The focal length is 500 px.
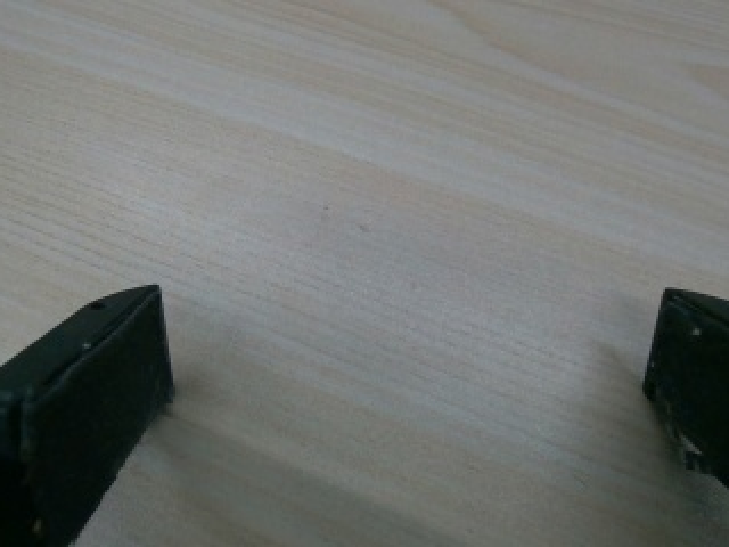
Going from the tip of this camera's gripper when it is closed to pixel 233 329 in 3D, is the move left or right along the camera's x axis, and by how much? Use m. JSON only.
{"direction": "left", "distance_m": 0.036}

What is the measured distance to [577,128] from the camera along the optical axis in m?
0.13

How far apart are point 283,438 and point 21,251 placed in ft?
0.24

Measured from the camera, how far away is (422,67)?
138 millimetres

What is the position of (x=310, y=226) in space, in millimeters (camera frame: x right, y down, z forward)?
(-12, -11, 115)

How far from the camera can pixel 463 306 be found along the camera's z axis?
107 millimetres

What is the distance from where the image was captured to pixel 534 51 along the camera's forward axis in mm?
142

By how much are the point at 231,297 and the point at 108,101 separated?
0.07 m

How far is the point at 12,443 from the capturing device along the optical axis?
51 mm

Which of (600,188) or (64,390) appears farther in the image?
(600,188)

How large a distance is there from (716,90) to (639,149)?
1.34 inches

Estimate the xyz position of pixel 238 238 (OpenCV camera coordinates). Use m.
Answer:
(-0.029, -0.008, 0.114)

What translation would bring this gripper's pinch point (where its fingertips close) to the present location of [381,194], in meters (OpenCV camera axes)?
(-0.005, -0.025, 0.007)

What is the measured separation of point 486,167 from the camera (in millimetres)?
123

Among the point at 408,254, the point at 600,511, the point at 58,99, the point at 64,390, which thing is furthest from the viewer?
the point at 58,99

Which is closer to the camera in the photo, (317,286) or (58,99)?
(317,286)

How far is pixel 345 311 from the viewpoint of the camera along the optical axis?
0.349 ft

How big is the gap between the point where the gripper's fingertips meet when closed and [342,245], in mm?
19

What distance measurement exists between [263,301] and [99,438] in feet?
0.15

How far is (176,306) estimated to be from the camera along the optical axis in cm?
10.7

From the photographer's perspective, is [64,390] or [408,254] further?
[408,254]

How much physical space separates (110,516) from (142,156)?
0.08m

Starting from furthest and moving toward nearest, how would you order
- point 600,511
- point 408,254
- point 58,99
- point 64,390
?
point 58,99, point 408,254, point 600,511, point 64,390

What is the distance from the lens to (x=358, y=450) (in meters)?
0.09

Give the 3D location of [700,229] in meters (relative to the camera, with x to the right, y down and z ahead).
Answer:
(0.079, -0.010, 0.116)

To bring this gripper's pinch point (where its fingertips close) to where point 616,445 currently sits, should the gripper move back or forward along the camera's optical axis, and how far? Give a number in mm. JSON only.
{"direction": "back", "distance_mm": 18}
